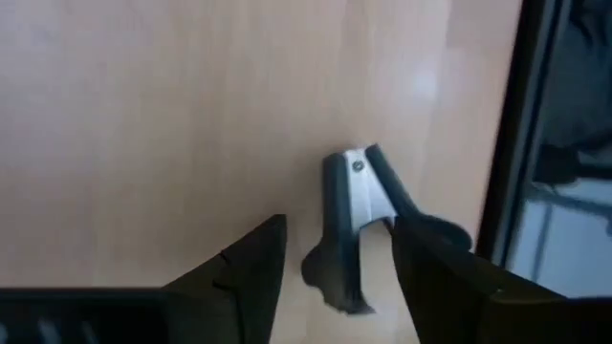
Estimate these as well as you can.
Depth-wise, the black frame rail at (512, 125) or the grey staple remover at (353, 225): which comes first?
The grey staple remover
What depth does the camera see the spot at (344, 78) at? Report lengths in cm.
11.3 centimetres
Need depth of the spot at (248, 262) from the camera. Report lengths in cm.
7.0 centimetres
